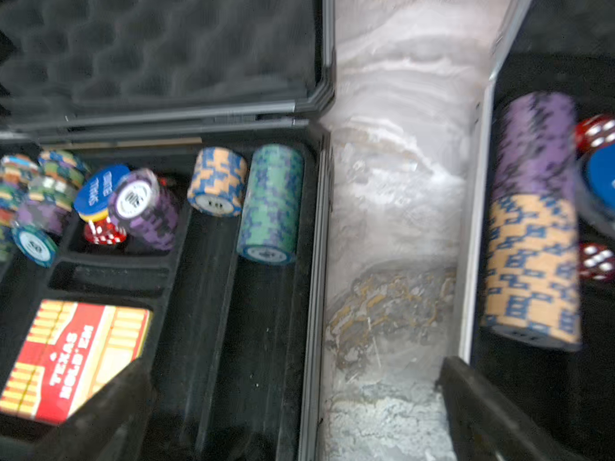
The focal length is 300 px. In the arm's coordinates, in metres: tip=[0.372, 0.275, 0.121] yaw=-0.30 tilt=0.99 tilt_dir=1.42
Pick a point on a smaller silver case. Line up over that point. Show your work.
Smaller silver case: at (474, 217)
Going straight down, the gripper lands at: (338, 380)
Gap right in the image: about 0.089 m
Gap up in the image: about 0.080 m
Image right, in the arm's axes = (cos(yaw), sin(yaw)) = (cos(-0.30), sin(-0.30)) = (0.955, -0.296)
Image up, in the arm's axes = (-sin(yaw), cos(yaw)) = (0.296, 0.955)
Move = gap right * image right + gap up * image up = 0.089 * (0.955, -0.296) + 0.080 * (0.296, 0.955) = (0.109, 0.050) m
Goal = tip + move = (0.372, 0.275) + (0.109, 0.050) = (0.481, 0.325) m
Length of the move = sqrt(0.109^2 + 0.050^2) = 0.120 m
Already lined up (within 0.02 m)? 0.120 >= 0.02, so no
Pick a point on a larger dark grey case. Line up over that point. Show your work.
Larger dark grey case: at (305, 264)
Going straight down, the gripper lands at: (338, 380)
Gap right in the image: about -0.013 m
Gap up in the image: about 0.059 m
Image right, in the arm's axes = (cos(yaw), sin(yaw)) = (cos(-0.30), sin(-0.30)) = (0.955, -0.296)
Image up, in the arm's axes = (-sin(yaw), cos(yaw)) = (0.296, 0.955)
Move = gap right * image right + gap up * image up = -0.013 * (0.955, -0.296) + 0.059 * (0.296, 0.955) = (0.005, 0.060) m
Goal = tip + move = (0.372, 0.275) + (0.005, 0.060) = (0.377, 0.335) m
Length of the move = sqrt(0.005^2 + 0.060^2) = 0.060 m
Already lined up (within 0.02 m)? 0.060 >= 0.02, so no
